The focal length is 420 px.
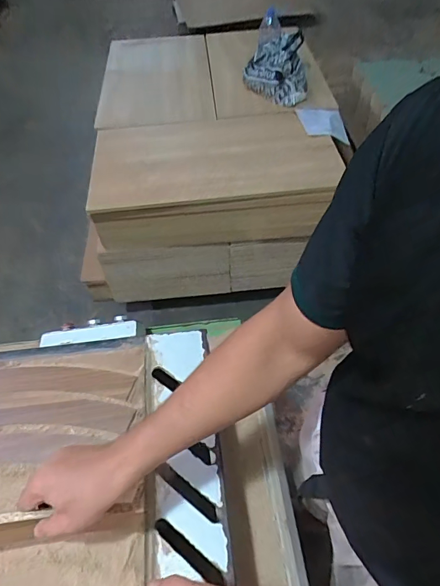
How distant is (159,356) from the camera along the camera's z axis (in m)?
0.768

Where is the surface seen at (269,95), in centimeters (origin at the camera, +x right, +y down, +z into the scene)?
(19.6, -78.5, 166.9)

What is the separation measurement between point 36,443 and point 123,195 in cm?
92.1

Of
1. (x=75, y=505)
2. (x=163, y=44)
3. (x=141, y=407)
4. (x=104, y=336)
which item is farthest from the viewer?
(x=163, y=44)

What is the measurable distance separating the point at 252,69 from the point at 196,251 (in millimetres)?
798

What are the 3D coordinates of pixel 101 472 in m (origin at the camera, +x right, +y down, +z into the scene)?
(-0.135, 0.204, 0.478)

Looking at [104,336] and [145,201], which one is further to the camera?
[145,201]

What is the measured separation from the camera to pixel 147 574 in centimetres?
54.8

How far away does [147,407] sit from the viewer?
0.696 meters

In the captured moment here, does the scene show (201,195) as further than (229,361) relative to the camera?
Yes

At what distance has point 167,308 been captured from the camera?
1.895 metres

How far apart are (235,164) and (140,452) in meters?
1.198

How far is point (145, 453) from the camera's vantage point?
475 mm

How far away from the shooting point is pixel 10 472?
0.629 metres

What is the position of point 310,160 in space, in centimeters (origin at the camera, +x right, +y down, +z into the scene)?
(31.5, -46.1, 146.6)

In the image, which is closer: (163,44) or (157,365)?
(157,365)

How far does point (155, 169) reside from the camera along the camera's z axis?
147.8 cm

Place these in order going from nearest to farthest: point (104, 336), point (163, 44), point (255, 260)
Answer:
1. point (104, 336)
2. point (255, 260)
3. point (163, 44)

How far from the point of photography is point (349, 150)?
61.91 inches

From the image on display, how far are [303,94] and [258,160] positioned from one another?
432 millimetres

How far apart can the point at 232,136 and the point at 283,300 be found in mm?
1233

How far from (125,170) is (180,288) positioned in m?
0.529

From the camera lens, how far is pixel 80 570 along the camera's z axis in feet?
1.808
